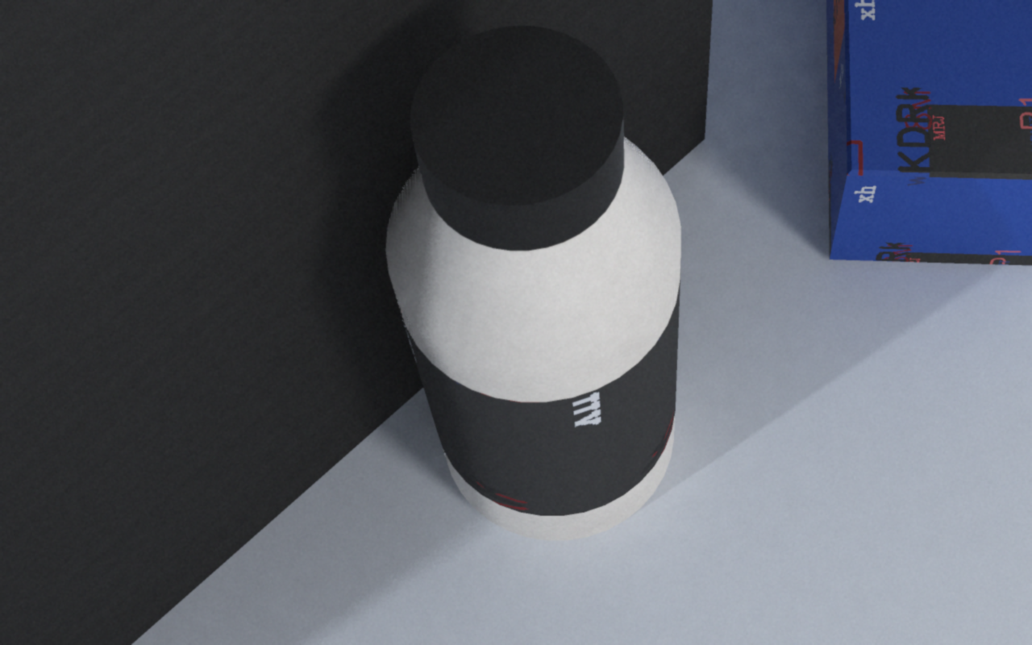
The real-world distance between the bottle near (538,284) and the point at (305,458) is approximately 0.099 m.
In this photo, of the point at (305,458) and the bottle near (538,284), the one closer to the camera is the bottle near (538,284).
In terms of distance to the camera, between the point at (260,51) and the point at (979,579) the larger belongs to the point at (979,579).
